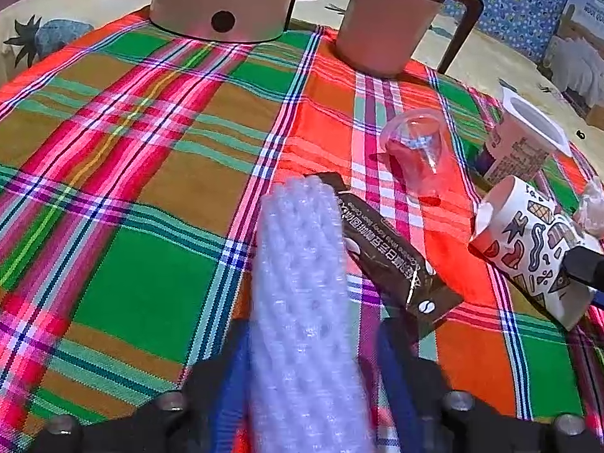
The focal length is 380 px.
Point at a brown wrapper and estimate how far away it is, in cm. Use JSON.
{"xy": [385, 257], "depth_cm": 16.3}
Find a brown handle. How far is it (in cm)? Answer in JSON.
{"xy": [471, 4], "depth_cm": 29.3}
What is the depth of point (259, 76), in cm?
26.0
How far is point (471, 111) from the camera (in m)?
0.356
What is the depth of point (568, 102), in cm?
115.1
